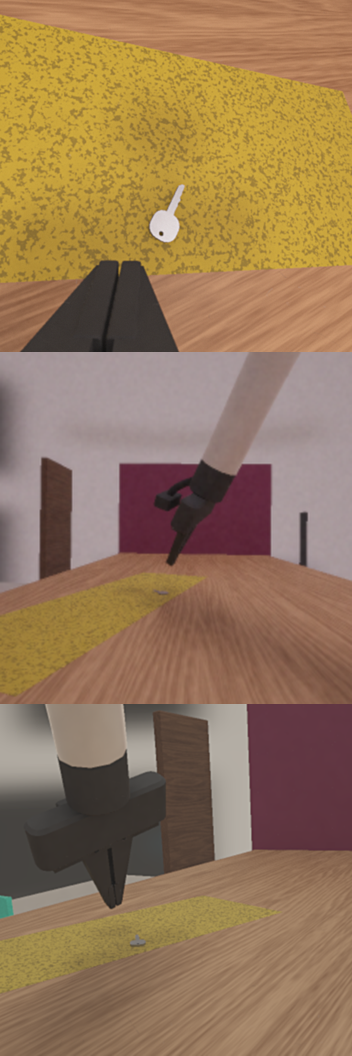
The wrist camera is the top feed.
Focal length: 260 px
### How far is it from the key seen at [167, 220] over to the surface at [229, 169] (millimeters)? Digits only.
82

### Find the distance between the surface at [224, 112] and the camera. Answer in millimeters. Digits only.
267

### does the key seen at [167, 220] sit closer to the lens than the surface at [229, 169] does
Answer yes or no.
Yes

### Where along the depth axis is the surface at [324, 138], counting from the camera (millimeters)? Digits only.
316

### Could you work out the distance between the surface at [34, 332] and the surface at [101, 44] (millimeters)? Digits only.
235

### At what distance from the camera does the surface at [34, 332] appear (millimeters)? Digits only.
142

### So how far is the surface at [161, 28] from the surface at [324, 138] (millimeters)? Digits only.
221

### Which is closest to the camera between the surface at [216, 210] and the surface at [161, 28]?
surface at [216, 210]

